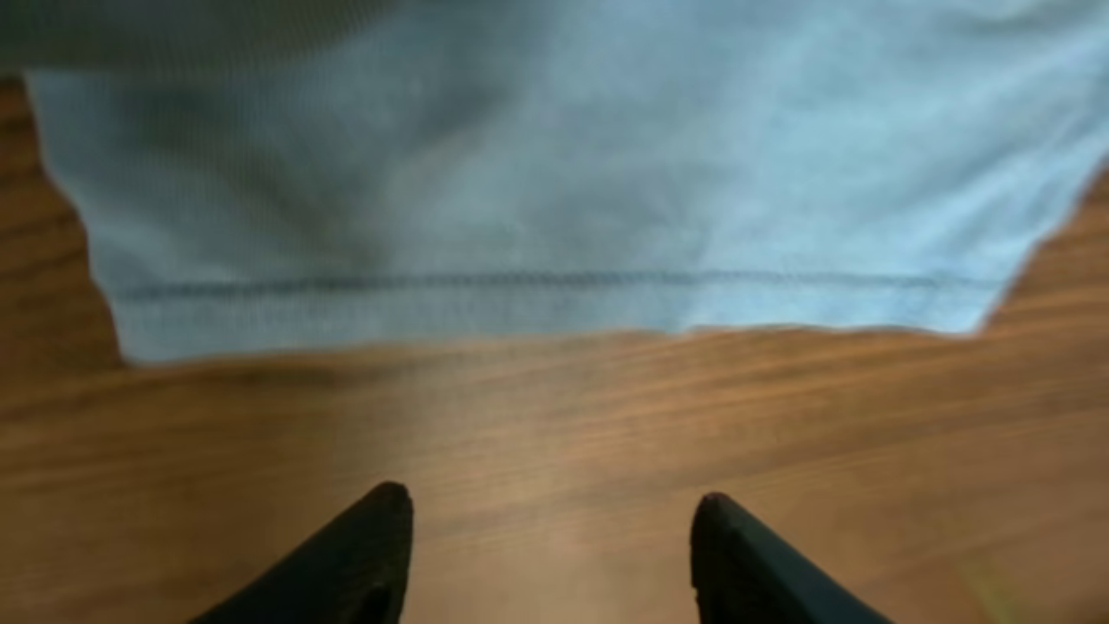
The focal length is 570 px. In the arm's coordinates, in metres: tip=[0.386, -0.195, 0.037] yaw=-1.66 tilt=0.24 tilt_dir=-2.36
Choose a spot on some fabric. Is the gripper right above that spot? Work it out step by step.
Fabric: pixel (352, 170)
Going straight down, the gripper lands at: (518, 351)
Offset right in the picture: about -0.028 m
Offset up in the picture: about 0.046 m
Picture right, in the arm's axes = (cos(yaw), sin(yaw)) = (cos(-1.66), sin(-1.66)) = (-0.089, -0.996)
Picture up, in the arm's axes = (-sin(yaw), cos(yaw)) = (0.996, -0.089)
Move = offset right * picture right + offset up * picture up = -0.028 * (-0.089, -0.996) + 0.046 * (0.996, -0.089) = (0.048, 0.024) m
New position = tip + move = (0.386, -0.195) + (0.048, 0.024) = (0.434, -0.171) m
Length of the move = sqrt(0.048^2 + 0.024^2) = 0.054 m
Lined up (within 0.02 m)? 0.054 >= 0.02, so no
